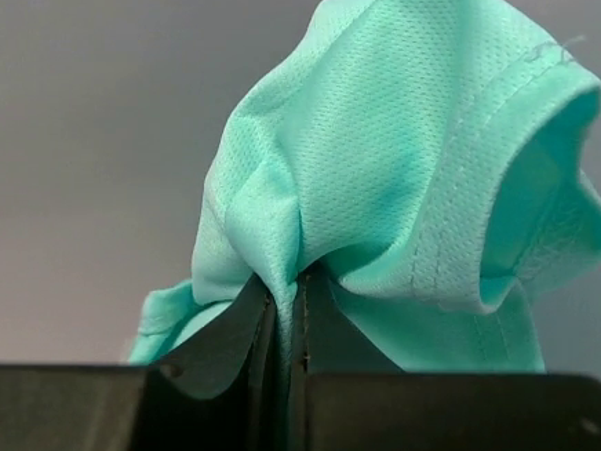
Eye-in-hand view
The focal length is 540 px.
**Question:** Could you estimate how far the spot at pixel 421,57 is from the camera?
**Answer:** 12 centimeters

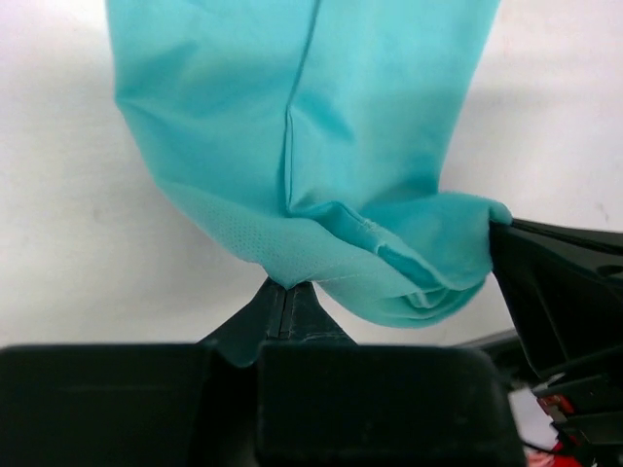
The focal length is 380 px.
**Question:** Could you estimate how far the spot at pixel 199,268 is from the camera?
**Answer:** 25 centimeters

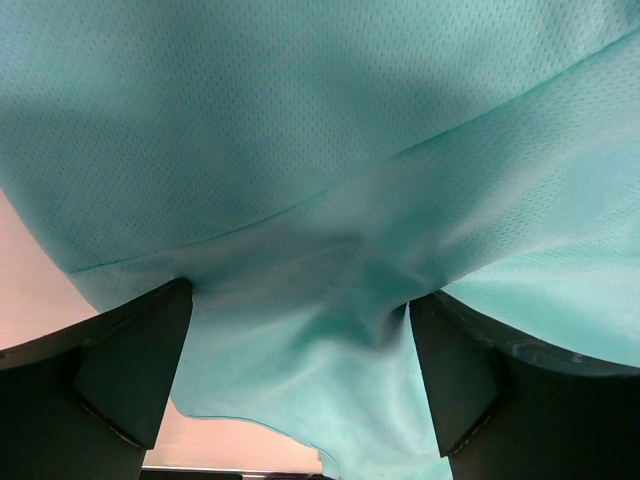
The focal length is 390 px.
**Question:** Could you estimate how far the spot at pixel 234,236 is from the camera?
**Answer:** 13 centimeters

